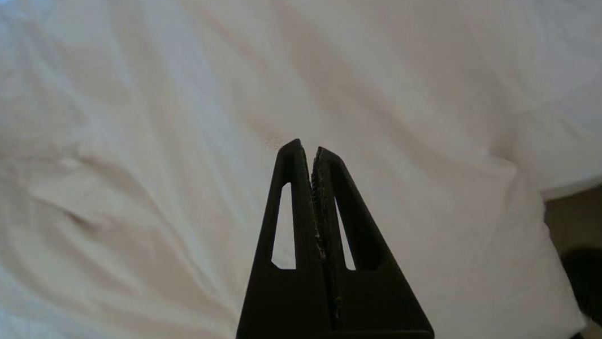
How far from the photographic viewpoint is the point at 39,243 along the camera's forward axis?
1.377 ft

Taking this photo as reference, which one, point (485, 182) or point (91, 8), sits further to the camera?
point (91, 8)

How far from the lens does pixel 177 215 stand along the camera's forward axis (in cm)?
40.3

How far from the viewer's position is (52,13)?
0.515 m

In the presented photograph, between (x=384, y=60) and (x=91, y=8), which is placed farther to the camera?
(x=91, y=8)

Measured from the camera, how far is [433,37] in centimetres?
28.8

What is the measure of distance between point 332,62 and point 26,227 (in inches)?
16.54

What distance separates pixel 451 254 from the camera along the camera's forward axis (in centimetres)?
30.4

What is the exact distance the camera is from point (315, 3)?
0.293 meters

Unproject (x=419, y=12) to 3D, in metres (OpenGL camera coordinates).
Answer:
(0.091, 0.121, -0.288)

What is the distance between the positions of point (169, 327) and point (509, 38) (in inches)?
17.93

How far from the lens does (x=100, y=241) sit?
1.369 ft

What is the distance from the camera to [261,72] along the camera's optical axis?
307 millimetres

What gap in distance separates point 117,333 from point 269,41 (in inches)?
14.76

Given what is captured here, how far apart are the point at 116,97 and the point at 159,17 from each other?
156mm

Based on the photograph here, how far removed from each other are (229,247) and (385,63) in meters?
0.225

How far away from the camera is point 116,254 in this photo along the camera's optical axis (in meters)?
0.411

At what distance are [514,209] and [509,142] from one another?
6.2 cm

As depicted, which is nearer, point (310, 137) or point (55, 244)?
point (310, 137)

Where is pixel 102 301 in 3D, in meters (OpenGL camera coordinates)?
(-0.231, -0.153, -0.410)

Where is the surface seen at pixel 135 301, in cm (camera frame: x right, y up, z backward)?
(-19.0, -15.1, -40.5)
